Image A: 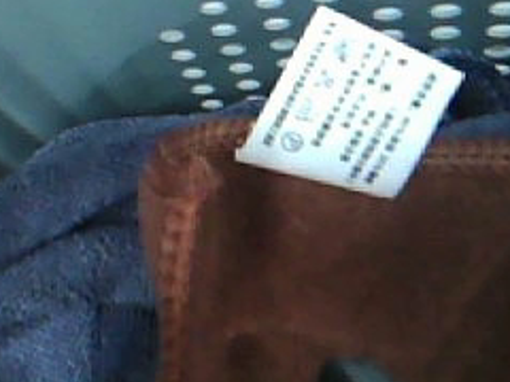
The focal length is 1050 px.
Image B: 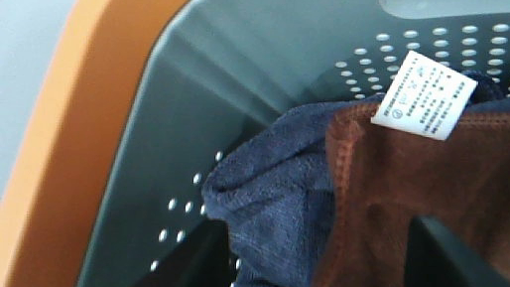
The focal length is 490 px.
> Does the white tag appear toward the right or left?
Right.
